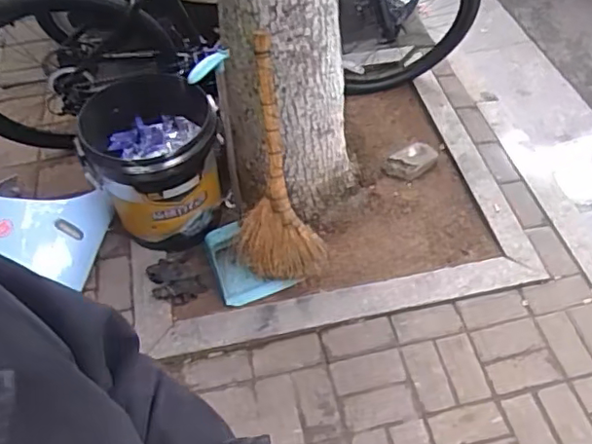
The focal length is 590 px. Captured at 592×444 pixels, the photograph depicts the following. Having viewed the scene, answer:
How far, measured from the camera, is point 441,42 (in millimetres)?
2224

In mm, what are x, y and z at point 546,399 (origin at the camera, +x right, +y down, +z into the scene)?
(650, 461, 1515)

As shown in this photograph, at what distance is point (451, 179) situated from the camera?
2.038 m

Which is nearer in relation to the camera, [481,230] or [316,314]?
[316,314]

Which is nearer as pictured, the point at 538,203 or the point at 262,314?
the point at 262,314

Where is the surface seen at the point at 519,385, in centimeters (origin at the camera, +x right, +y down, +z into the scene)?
(59.1, 43.1, 154.7)

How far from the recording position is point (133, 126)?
177.5cm

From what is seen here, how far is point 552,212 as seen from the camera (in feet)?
6.364

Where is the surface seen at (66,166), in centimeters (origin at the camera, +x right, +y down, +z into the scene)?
(-79.6, -19.5, 208.4)

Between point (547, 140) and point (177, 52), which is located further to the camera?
point (547, 140)

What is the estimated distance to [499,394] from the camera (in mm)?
1536

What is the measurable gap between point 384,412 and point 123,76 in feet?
4.031

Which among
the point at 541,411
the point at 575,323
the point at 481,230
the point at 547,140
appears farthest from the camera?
the point at 547,140

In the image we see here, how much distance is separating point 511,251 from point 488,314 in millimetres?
259

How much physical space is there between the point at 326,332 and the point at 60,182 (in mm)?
1115

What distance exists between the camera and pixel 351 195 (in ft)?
6.520

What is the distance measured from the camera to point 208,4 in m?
2.176

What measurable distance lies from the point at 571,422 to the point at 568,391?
0.274 feet

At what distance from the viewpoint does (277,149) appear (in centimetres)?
155.7

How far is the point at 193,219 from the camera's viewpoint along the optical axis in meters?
1.770

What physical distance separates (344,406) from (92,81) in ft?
3.947

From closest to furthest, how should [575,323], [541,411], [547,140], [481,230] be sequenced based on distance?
[541,411] < [575,323] < [481,230] < [547,140]

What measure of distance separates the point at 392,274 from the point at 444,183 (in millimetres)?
447
